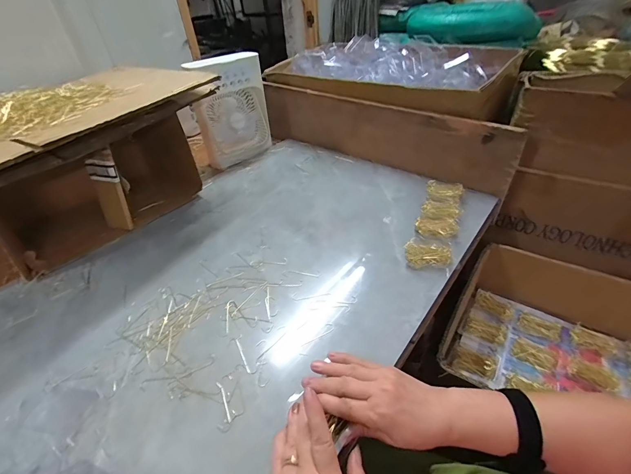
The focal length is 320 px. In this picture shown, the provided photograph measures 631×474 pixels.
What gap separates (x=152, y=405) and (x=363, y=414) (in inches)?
9.86

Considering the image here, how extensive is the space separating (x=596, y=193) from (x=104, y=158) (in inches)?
36.88

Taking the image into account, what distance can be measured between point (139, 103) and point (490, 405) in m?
0.626

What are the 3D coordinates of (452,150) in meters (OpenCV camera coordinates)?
(0.304, -0.193, 0.712)

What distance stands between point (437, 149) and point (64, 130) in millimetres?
699

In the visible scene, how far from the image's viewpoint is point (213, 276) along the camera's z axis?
545mm

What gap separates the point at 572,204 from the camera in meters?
0.680

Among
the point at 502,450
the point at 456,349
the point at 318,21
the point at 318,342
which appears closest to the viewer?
the point at 502,450

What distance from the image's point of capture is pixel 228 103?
0.860m

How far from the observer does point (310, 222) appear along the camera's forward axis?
64.4cm

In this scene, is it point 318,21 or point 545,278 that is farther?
point 318,21

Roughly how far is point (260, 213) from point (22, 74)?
62.9 cm

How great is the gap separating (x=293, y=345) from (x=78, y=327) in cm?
32.8

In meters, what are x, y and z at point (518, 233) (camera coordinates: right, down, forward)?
(0.471, -0.009, 0.741)

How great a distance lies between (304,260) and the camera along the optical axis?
1.829ft

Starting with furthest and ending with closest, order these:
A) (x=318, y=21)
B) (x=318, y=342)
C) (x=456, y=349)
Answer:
1. (x=318, y=21)
2. (x=456, y=349)
3. (x=318, y=342)

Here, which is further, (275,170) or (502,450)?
(275,170)

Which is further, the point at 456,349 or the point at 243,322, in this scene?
the point at 456,349

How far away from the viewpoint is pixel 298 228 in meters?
0.631

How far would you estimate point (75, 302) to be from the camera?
518mm

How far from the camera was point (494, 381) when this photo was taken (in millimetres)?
564

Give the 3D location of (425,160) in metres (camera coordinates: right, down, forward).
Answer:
(0.272, -0.188, 0.789)

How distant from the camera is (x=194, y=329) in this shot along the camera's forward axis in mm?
460
